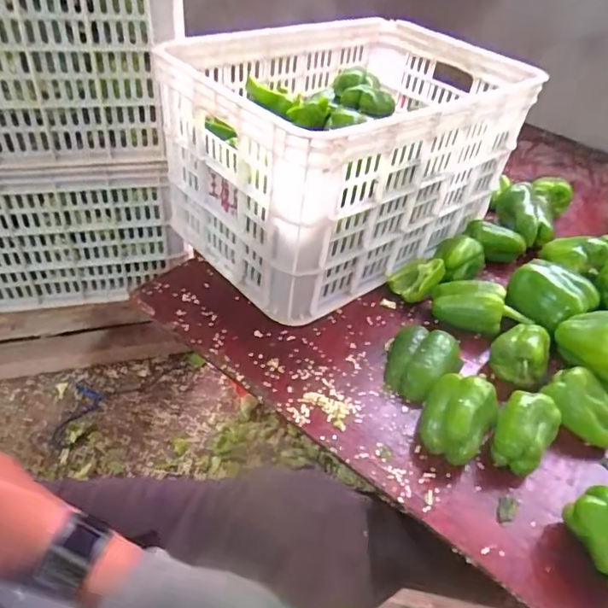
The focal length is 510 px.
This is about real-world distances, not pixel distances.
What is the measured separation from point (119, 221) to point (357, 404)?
21.32 inches

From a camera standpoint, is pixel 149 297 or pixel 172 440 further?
pixel 172 440

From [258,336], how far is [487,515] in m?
0.356

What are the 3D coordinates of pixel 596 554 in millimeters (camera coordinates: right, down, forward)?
(281, 241, 487)

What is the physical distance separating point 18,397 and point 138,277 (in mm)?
341

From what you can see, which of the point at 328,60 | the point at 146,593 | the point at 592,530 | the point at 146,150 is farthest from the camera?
the point at 328,60

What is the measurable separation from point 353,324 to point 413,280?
0.155 meters

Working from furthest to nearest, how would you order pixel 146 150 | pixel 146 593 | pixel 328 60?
pixel 328 60
pixel 146 150
pixel 146 593

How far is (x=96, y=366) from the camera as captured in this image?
1.059 metres

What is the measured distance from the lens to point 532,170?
1121mm

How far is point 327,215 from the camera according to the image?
2.022ft

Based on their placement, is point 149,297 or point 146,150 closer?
point 149,297

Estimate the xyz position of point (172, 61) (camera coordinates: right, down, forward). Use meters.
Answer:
(-0.174, -0.320, 0.666)

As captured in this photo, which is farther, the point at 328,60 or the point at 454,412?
the point at 328,60

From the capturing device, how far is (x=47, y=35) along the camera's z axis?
2.236 ft

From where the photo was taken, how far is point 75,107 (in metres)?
0.749

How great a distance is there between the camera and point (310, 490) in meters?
0.536

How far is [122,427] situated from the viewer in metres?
0.977

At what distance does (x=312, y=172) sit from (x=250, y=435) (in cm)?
60.2

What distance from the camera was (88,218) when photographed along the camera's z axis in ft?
2.861

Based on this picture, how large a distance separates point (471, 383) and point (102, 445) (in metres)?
0.694

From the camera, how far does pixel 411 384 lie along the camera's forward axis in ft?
2.159

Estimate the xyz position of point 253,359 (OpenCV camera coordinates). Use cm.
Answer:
(-6.8, 7.5, 67.7)
